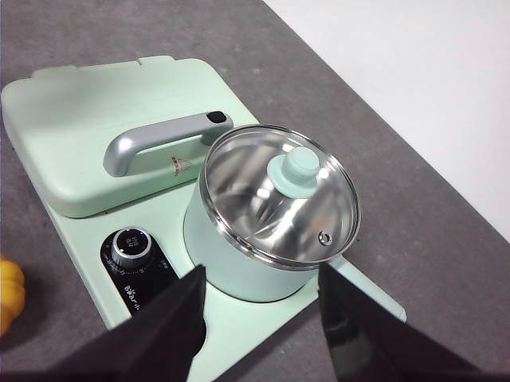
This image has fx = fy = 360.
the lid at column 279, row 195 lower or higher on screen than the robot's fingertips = higher
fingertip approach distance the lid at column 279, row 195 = 20 cm
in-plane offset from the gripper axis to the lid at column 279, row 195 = right: 2 cm, then down: 5 cm
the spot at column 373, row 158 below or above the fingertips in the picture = above
